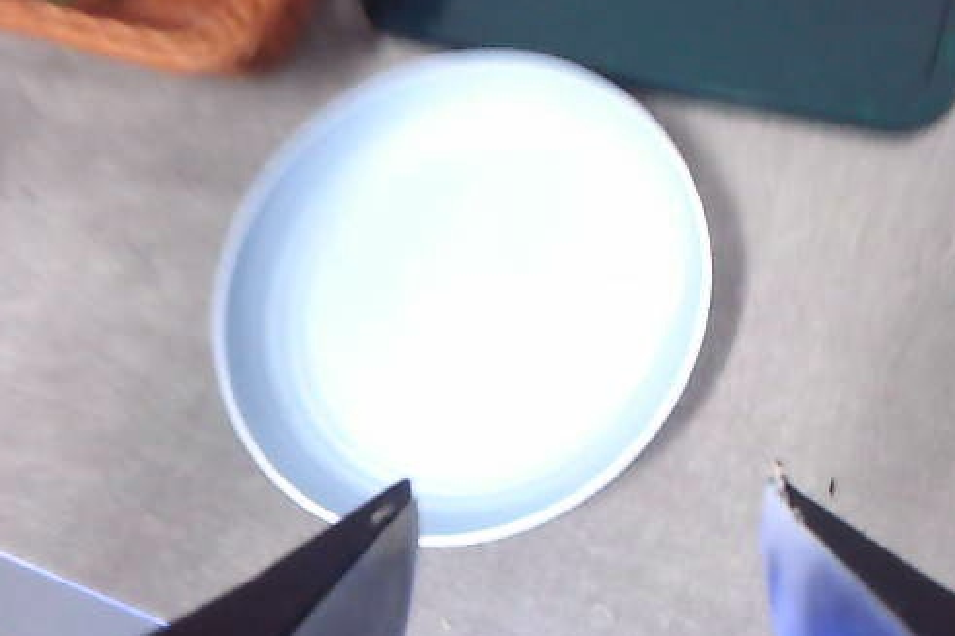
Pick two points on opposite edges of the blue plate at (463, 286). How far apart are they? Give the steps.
Real size ≈ 20.0 cm
Opposite edges: (228, 231), (697, 360)
Apparent size = √((697 - 228)² + (360 - 231)²) = 486 px
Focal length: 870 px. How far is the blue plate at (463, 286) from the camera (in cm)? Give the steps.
Depth = focal length · real size / apparent size = 870 · 20.0 / 486 = 35.8 cm
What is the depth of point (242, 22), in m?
0.35
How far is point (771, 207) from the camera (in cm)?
34.6
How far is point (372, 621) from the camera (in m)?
0.11
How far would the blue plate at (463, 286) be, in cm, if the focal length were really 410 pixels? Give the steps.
Depth = focal length · real size / apparent size = 410 · 20.0 / 486 = 16.9 cm
